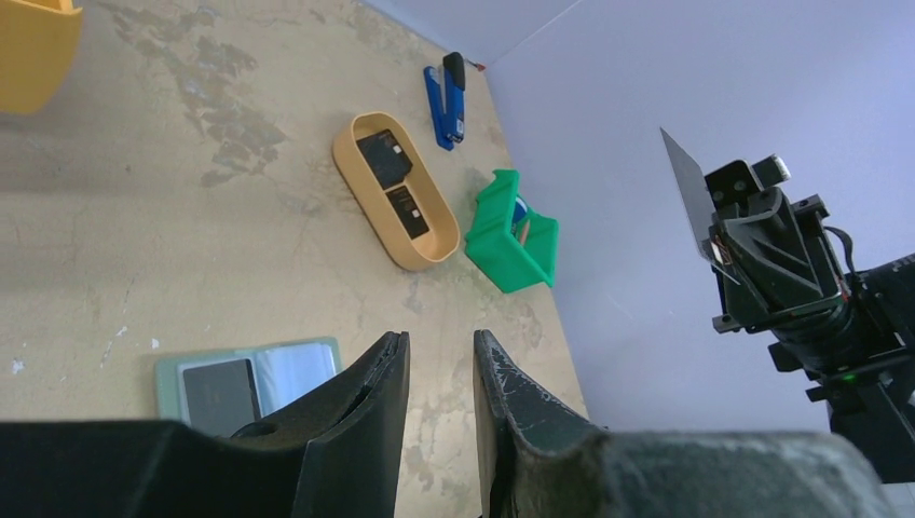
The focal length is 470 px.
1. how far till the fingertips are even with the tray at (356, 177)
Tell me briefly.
Looks like 33.1 centimeters.
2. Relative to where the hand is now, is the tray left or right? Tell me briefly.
Going by the photo, left.
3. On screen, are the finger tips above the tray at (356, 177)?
No.
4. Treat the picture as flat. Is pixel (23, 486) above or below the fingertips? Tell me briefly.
Pixel (23, 486) appears below the fingertips in the picture.
